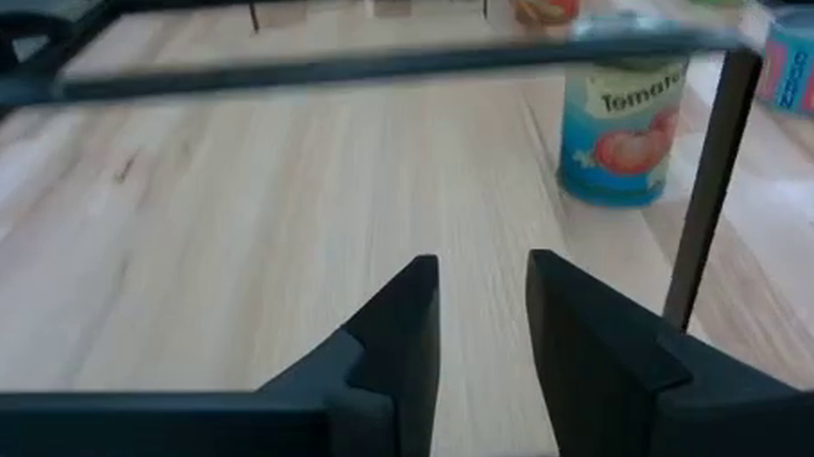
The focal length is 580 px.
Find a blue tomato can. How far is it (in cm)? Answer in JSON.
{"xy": [623, 92], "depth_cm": 30.2}
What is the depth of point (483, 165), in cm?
31.9
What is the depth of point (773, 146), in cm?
38.7
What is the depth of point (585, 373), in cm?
7.5
